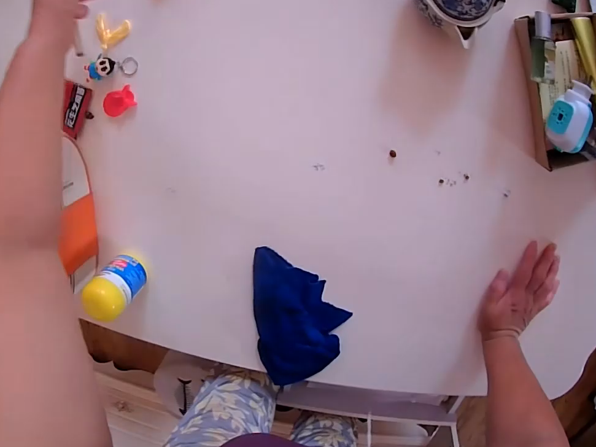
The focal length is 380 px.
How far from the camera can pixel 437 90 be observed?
390mm

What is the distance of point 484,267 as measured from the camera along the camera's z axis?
1.533 feet

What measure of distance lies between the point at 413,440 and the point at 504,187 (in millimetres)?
1099

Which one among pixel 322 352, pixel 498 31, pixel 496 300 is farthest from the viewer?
pixel 322 352

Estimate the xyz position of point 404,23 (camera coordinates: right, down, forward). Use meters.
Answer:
(0.123, -0.216, 0.359)

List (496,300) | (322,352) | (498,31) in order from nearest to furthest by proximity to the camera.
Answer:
(498,31) < (496,300) < (322,352)

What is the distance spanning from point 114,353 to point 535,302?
1.422 meters

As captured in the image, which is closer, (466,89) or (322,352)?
(466,89)

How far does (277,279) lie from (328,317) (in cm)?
9.5

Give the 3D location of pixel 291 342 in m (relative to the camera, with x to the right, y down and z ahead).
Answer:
(-0.007, 0.163, 0.498)

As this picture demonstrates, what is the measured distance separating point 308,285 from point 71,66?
43.9cm

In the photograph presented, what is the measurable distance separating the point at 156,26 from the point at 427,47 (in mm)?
319

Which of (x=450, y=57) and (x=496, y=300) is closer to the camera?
(x=450, y=57)

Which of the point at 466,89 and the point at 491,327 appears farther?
the point at 491,327

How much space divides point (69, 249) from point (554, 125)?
2.059ft

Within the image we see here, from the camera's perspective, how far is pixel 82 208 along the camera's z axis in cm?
46.7

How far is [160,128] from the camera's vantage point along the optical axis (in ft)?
1.458

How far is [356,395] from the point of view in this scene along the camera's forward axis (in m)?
0.784

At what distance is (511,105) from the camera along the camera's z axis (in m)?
0.386

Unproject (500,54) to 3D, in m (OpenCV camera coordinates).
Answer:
(0.241, -0.190, 0.360)

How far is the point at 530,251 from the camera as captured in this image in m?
0.444

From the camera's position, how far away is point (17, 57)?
0.774 ft

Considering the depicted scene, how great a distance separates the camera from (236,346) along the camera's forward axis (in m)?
0.564
